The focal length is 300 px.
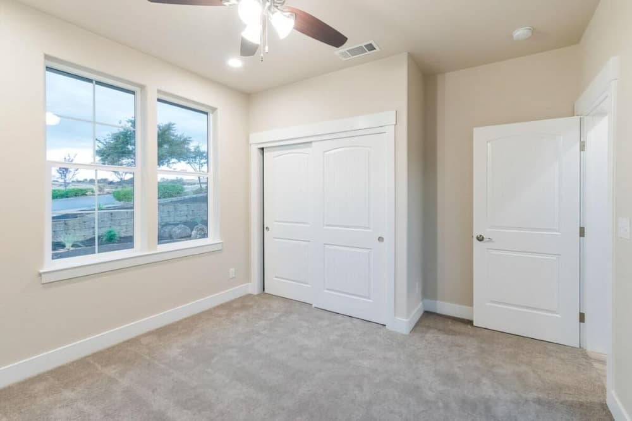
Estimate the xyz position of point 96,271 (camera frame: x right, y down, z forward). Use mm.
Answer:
(-1919, 530, 2615)

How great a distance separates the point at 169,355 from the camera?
2.53 m

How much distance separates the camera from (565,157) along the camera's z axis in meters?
2.68

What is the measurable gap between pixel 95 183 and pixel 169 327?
1.58 m

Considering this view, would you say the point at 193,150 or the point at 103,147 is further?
the point at 193,150

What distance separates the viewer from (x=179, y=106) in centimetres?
346

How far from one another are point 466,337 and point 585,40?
281 cm

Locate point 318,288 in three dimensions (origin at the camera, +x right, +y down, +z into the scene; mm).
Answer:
(34, 928, 3574)

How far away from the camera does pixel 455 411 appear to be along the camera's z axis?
187 cm

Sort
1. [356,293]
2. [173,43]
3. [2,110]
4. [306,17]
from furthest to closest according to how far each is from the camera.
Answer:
[356,293], [173,43], [2,110], [306,17]

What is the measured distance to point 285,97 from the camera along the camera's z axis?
12.3 feet

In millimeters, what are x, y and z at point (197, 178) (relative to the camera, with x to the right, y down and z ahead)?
(-1437, -391, 3629)

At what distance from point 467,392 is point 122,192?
3.38m

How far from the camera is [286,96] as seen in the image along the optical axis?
3729mm

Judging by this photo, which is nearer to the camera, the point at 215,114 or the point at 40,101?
the point at 40,101

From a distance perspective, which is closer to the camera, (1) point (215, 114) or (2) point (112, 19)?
(2) point (112, 19)

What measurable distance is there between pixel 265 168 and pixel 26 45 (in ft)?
8.04

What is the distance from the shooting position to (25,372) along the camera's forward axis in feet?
7.29

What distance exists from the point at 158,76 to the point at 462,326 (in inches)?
159

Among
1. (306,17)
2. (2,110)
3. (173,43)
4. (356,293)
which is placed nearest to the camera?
(306,17)

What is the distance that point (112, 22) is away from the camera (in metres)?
2.44

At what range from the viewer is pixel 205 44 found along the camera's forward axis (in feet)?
9.08

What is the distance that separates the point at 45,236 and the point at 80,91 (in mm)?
1288
